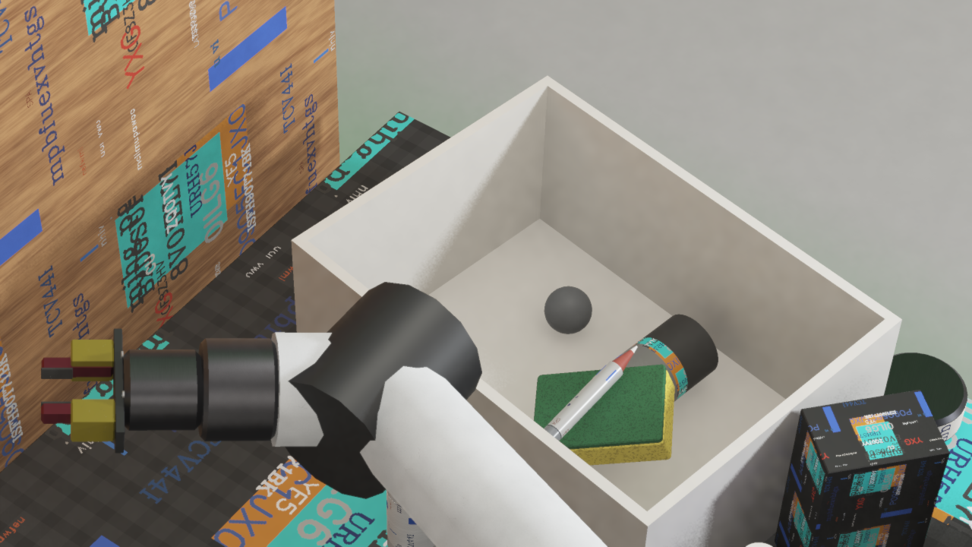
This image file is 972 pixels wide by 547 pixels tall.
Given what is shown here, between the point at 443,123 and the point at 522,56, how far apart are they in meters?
0.195

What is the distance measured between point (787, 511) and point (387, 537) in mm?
325

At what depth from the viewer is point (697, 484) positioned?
63.82 inches

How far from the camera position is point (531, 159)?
1.973m

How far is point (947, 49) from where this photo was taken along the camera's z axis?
11.091 feet

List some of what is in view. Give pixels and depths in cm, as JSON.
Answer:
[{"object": "box", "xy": [863, 474], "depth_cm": 164.1}, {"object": "marker", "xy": [588, 396], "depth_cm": 174.3}]

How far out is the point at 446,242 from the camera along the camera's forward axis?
1947mm

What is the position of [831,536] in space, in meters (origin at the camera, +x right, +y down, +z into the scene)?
(0.270, 0.205, 1.693)

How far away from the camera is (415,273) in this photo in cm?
193.8

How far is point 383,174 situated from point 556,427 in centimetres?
44.9

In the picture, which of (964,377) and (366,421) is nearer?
(366,421)

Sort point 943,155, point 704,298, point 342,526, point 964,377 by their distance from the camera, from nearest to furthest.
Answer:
point 342,526
point 704,298
point 964,377
point 943,155

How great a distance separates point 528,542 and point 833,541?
1.493 feet

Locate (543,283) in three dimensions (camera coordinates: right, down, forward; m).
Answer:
(0.052, 0.009, 1.987)

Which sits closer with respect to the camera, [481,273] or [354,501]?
[354,501]

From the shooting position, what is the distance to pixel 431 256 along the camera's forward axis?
1941mm

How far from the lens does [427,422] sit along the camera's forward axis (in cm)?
140.6

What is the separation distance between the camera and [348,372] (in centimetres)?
143.8
